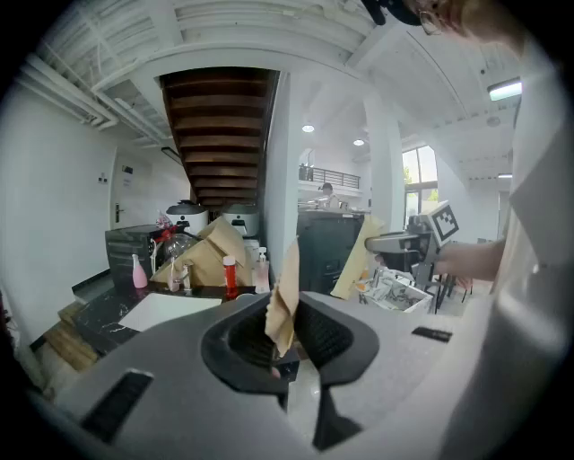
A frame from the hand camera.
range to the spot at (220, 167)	2.125 m
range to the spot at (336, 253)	1.194 m
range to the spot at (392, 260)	0.248 m
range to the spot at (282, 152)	1.146 m
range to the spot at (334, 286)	1.207 m
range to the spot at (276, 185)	1.405 m
